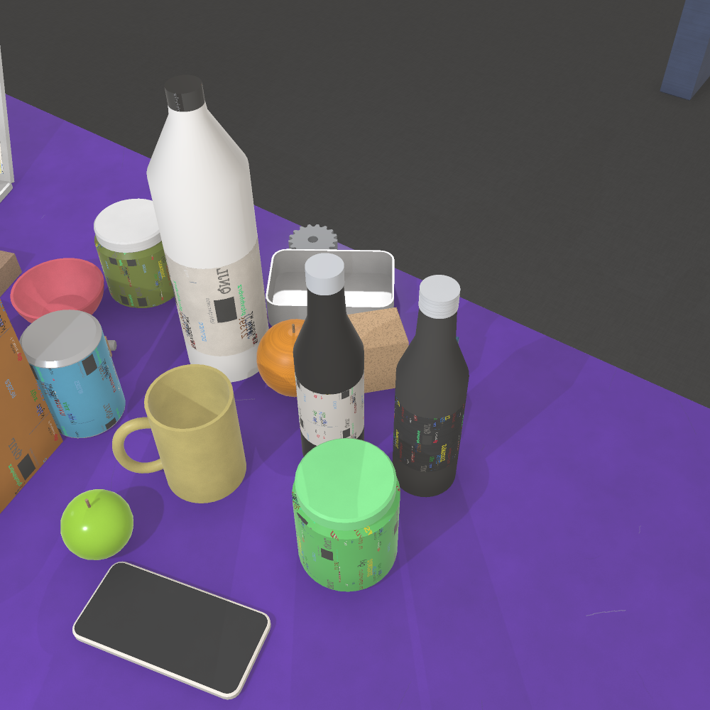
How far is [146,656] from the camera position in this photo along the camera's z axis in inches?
25.48

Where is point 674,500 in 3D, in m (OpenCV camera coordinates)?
(0.291, 0.133, 0.750)

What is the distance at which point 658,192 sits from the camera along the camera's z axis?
210.6cm

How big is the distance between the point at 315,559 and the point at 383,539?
0.196ft

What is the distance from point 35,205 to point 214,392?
485mm

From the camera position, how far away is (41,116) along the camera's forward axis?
1215 millimetres

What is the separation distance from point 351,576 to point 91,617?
0.703 feet

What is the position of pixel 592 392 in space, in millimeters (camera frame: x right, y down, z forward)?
(242, 39, 839)

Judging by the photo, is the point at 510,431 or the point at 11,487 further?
the point at 510,431

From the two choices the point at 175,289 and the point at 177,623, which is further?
the point at 175,289

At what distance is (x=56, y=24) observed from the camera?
2.792m

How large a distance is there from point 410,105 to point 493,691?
6.677 feet

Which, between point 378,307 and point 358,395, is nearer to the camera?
point 358,395

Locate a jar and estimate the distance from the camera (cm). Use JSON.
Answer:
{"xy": [346, 514], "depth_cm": 61.6}

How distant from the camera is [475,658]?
65.2 cm

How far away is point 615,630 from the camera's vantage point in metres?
0.667

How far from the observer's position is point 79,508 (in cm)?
68.7

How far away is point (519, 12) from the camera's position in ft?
9.254
